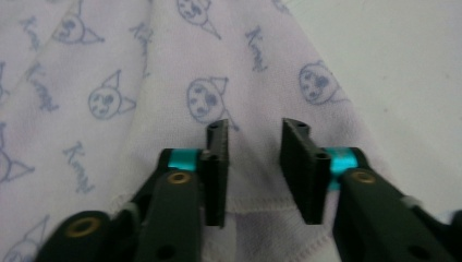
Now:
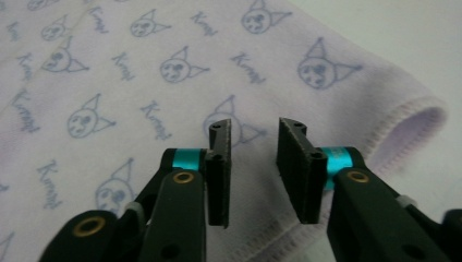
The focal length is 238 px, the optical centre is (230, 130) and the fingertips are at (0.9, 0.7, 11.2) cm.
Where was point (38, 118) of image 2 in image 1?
[56, 95]
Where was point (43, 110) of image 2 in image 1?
[60, 87]
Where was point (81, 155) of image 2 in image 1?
[108, 138]
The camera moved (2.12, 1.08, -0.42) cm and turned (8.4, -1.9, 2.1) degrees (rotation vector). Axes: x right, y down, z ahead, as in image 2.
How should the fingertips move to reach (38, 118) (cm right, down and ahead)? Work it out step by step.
Same point in image 1: (56, 95)
Lens distortion: small
With the camera's turn undone = (56, 95) rotated by (-8.4, 1.9, -2.1) degrees = (69, 137)
Parallax in x = 69 - 38 = 31 px
Pixels from centre = 69 - 230 = -161 px
Depth = (focal length * move right - pixels from centre * move ahead) / parallax = (238 * 2.12 - (-161) * (-0.42)) / 31 = (504.56 - 67.62) / 31 = 436.94 / 31 = 14.1 cm
Right of the camera = (x - centre x) * depth / focal length = (38 - 230) * 14.1 / 238 = -11.4 cm
Down from the camera = (y - centre y) * depth / focal length = (118 - 130) * 14.1 / 238 = -0.7 cm
Offset = (right, down, depth) - fingertips = (-11.4, -0.7, 14.1) - (0.9, 0.7, 11.2) = (-12.3, -1.4, 2.9) cm
Between the fingers? no
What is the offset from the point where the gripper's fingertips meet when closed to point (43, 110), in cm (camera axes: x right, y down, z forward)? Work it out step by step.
Same point in image 1: (60, 87)
Lens distortion: small
With the camera's turn undone = (60, 87) rotated by (-8.4, 1.9, -2.1) degrees = (73, 129)
Parallax in x = 73 - 43 = 30 px
Pixels from centre = 73 - 230 = -157 px
Depth = (focal length * move right - pixels from centre * move ahead) / parallax = (238 * 2.12 - (-157) * (-0.42)) / 30 = (504.56 - 65.94) / 30 = 438.62 / 30 = 14.6 cm
Right of the camera ~ -11.7 cm
Down from the camera ~ -1.2 cm
Offset = (right, down, depth) - fingertips = (-11.7, -1.2, 14.6) - (0.9, 0.7, 11.2) = (-12.6, -1.9, 3.4) cm
Between the fingers? no
